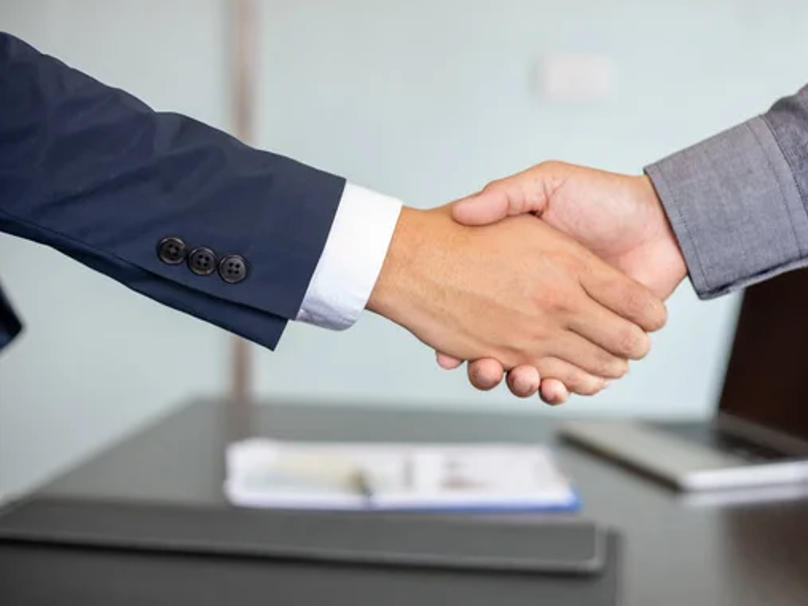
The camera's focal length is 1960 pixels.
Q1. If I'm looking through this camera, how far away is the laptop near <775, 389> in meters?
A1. Approximately 1.63 meters

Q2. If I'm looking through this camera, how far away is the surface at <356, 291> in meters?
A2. Approximately 1.41 meters

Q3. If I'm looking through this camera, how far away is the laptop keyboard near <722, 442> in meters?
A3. Approximately 1.60 meters

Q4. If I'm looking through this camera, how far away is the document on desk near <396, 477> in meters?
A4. Approximately 1.47 meters

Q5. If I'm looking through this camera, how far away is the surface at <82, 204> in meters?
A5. Approximately 1.33 meters

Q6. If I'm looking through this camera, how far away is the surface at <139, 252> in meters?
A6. Approximately 1.34 meters

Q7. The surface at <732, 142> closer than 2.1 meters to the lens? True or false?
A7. True

